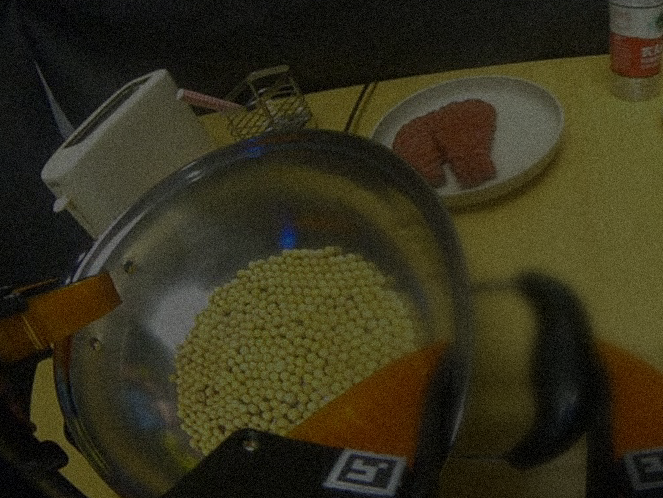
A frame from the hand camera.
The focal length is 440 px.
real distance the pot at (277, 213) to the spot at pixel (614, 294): 24 centimetres
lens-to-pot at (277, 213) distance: 28 centimetres
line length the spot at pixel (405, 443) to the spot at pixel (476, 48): 56 centimetres
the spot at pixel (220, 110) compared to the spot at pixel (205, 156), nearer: the spot at pixel (205, 156)
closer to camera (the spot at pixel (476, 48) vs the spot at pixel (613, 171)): the spot at pixel (613, 171)
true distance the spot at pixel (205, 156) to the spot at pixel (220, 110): 25 centimetres
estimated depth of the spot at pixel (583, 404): 9 centimetres
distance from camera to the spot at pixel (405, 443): 9 centimetres
